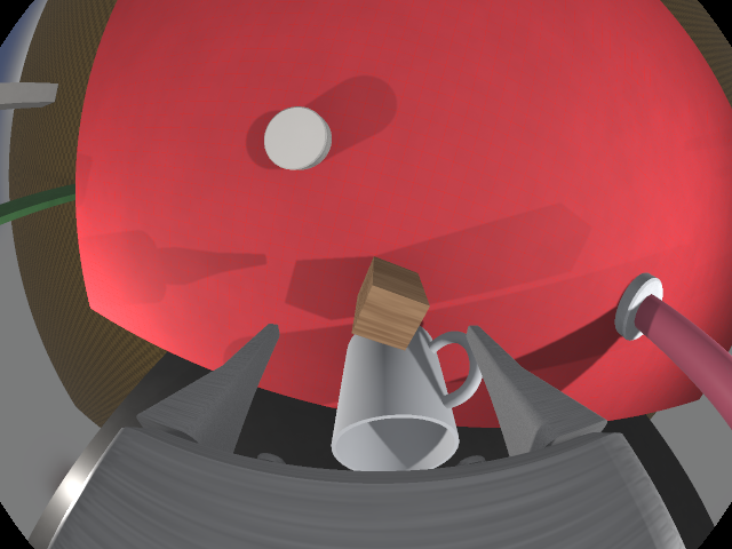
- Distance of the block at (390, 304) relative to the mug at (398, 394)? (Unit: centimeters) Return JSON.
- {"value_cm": 5.6}
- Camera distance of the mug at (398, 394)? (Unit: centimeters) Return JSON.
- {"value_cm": 15.2}
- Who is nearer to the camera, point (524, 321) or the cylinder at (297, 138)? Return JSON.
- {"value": "cylinder at (297, 138)"}
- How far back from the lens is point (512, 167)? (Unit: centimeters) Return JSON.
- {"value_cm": 18.3}
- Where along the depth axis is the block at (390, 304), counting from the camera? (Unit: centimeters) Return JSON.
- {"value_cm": 16.7}
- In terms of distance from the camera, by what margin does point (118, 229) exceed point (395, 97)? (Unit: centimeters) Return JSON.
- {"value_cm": 4.6}
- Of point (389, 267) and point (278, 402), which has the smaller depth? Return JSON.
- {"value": "point (389, 267)"}
